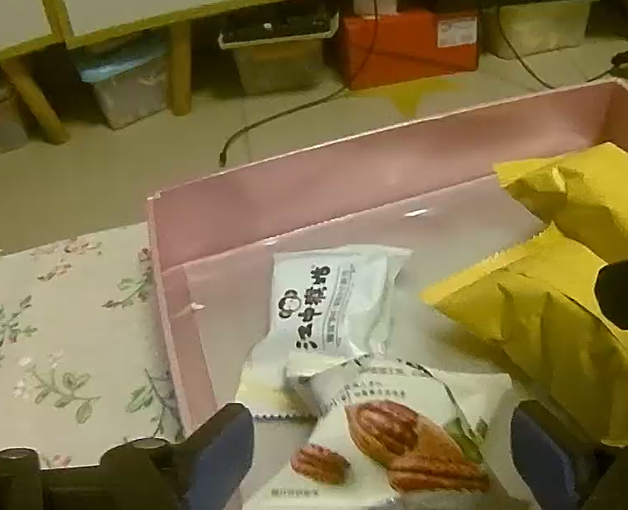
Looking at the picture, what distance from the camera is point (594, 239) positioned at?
0.23 m

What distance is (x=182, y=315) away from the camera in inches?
9.92

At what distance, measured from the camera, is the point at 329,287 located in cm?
24.6

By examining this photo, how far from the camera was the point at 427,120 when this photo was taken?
28.3 cm

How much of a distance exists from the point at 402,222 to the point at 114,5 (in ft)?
2.36

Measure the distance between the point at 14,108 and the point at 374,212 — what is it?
0.88m

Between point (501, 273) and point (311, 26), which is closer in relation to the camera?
point (501, 273)

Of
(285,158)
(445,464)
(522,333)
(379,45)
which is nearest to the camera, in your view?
(445,464)

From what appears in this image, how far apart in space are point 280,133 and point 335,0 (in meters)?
0.23

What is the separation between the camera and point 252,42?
0.90m

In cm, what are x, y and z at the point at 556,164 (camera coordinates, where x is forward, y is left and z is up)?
(24.9, -10.4, 4.0)

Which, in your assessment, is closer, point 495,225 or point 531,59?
point 495,225

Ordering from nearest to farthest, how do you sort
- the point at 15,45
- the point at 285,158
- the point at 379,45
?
the point at 285,158 → the point at 15,45 → the point at 379,45

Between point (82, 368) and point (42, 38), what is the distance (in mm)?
758

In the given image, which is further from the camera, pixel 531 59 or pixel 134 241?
pixel 531 59

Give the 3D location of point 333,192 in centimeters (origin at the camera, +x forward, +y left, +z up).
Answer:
(29.2, -0.9, 3.0)

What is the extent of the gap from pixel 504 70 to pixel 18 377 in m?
0.94

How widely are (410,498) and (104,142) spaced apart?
0.94 meters

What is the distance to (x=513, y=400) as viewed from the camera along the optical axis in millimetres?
206

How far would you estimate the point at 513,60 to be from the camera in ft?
3.32

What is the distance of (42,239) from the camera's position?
837 mm

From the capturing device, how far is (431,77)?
994 mm

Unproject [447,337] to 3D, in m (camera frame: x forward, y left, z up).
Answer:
(0.245, -0.055, -0.034)
